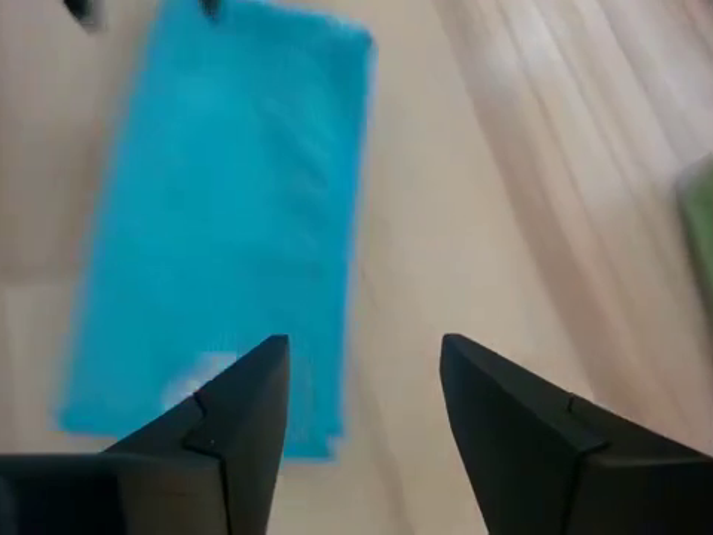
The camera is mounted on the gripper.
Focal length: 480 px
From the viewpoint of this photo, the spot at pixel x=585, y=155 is 299 millimeters away.
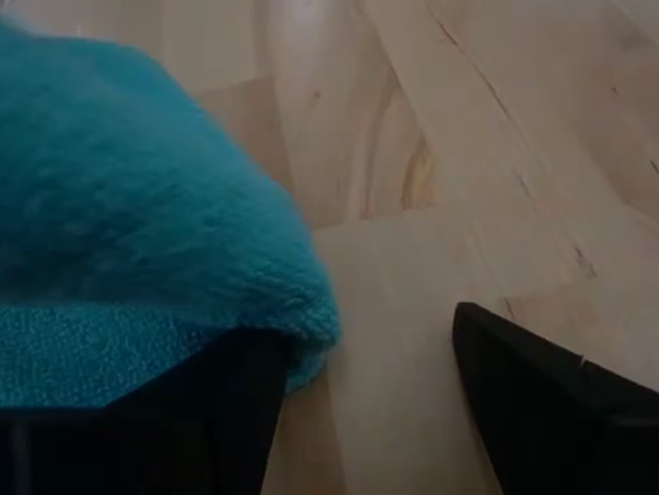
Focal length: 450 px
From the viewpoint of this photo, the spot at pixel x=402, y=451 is 101 millimeters away.
